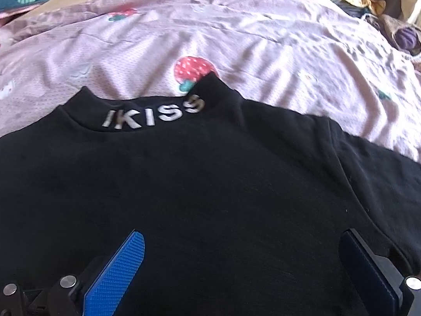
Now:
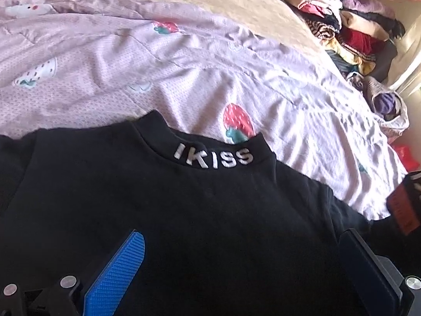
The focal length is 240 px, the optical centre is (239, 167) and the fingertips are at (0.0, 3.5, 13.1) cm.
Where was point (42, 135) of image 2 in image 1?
out of view
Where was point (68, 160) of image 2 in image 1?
[8, 159]
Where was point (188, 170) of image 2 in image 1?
[117, 135]
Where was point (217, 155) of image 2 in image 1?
[154, 110]
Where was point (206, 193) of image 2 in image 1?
[135, 156]
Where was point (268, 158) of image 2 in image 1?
[225, 98]
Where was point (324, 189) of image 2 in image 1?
[322, 123]
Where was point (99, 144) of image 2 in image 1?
[34, 136]
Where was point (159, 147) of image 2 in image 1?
[87, 121]
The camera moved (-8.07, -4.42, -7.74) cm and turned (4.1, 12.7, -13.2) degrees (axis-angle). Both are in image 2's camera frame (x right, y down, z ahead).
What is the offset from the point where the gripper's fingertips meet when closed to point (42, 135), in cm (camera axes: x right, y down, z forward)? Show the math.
Same point in image 1: out of view, so can't triangulate
Depth ≈ 16.5 cm
Right of the camera ≈ -18.3 cm
Down from the camera ≈ -2.9 cm
Offset = (right, down, depth) − fingertips = (-18.3, -2.9, 16.5) − (0.0, 3.5, 13.1) = (-18.3, -6.4, 3.4) cm
Is that point where the fingertips would close? no
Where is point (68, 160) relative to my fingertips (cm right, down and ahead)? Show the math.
Same point in image 1: (8, 159)
Lens distortion: too large to triangulate
Depth ≈ 17.3 cm
Right of the camera ≈ -15.3 cm
Down from the camera ≈ -0.6 cm
Offset = (right, down, depth) − fingertips = (-15.3, -0.6, 17.3) − (0.0, 3.5, 13.1) = (-15.3, -4.1, 4.2) cm
Is that point where the fingertips would close? no
